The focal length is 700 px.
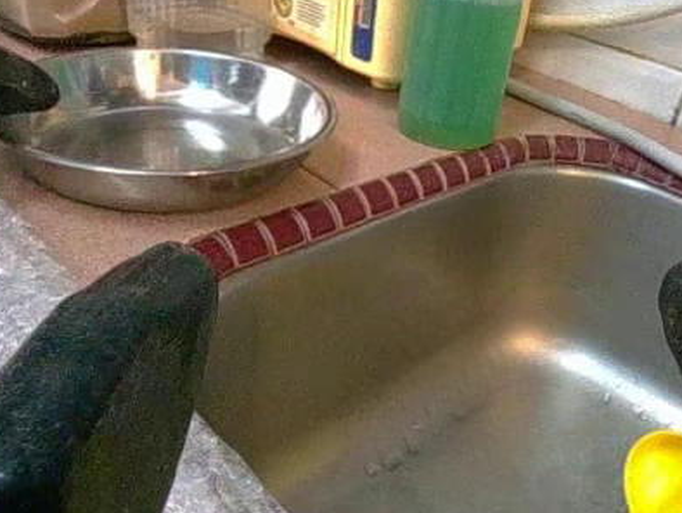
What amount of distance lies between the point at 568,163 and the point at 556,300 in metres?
0.086

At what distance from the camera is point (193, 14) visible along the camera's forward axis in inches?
17.25

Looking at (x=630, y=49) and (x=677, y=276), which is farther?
(x=630, y=49)

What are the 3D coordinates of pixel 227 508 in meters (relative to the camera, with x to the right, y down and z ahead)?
(-0.024, 0.055, 0.153)

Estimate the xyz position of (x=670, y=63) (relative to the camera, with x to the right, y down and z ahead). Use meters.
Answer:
(0.217, -0.127, 0.439)

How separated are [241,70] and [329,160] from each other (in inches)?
3.20

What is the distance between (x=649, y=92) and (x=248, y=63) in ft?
0.882

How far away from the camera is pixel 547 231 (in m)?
0.410

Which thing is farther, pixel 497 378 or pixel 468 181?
pixel 497 378

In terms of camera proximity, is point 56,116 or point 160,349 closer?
point 160,349

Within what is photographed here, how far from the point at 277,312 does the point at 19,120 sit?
0.485 ft

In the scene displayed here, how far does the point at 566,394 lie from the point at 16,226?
12.80 inches

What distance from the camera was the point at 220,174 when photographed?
0.287 m

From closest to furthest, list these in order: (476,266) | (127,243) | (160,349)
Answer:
(160,349) < (127,243) < (476,266)

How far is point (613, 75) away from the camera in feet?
1.543

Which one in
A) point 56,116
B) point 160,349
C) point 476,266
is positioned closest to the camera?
point 160,349

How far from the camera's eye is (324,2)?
0.421 metres

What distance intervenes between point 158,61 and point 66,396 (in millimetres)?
363

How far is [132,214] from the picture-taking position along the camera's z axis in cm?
29.9

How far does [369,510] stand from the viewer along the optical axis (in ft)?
1.195

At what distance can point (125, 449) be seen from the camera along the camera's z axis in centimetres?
7.0

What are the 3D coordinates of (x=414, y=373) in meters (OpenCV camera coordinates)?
(0.044, 0.069, 0.409)

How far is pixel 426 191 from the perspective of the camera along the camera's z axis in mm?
358
